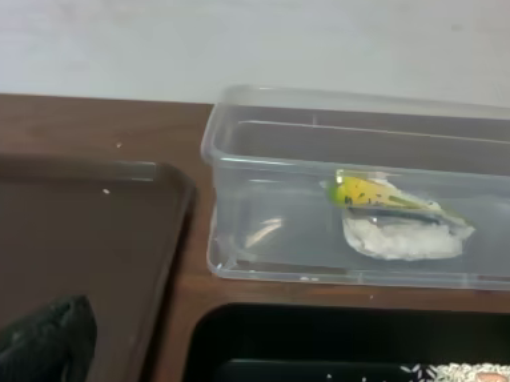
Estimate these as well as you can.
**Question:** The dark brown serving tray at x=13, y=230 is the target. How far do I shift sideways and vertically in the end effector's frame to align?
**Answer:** 0.234 metres left, then 0.120 metres down.

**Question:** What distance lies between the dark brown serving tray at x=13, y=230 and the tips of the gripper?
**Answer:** 0.345 metres.

